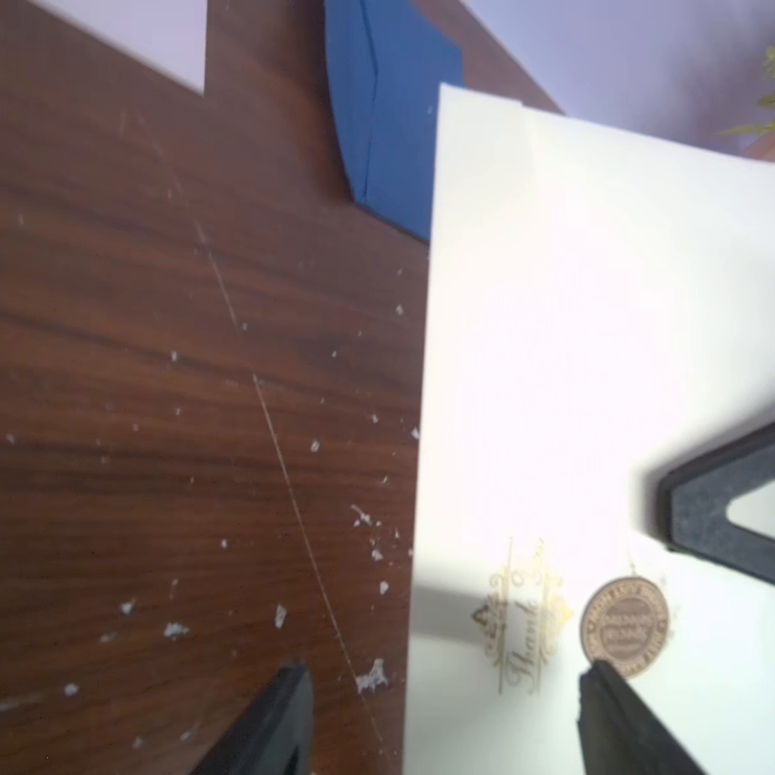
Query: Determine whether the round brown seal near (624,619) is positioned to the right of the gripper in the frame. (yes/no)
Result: Yes.
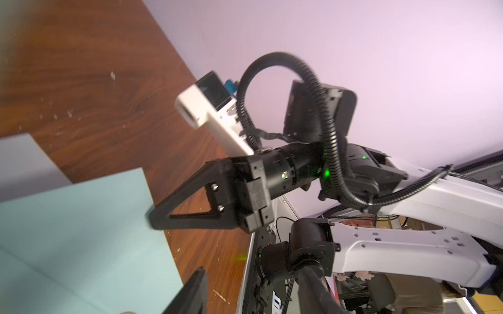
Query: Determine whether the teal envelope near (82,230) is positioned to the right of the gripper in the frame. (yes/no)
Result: No.
